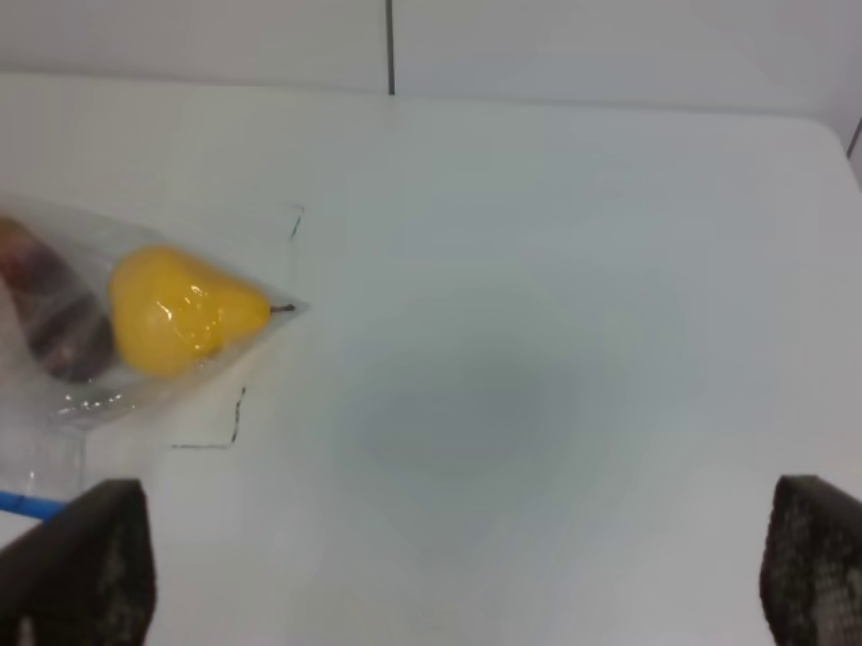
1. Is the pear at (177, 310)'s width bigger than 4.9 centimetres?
yes
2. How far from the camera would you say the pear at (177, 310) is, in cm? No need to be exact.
Roughly 47 centimetres.
